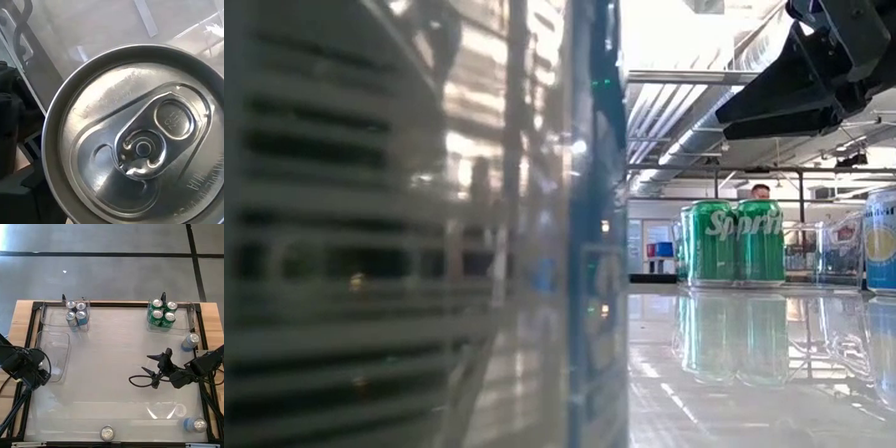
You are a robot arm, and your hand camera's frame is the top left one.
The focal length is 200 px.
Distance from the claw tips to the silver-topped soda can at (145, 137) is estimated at 41 mm.
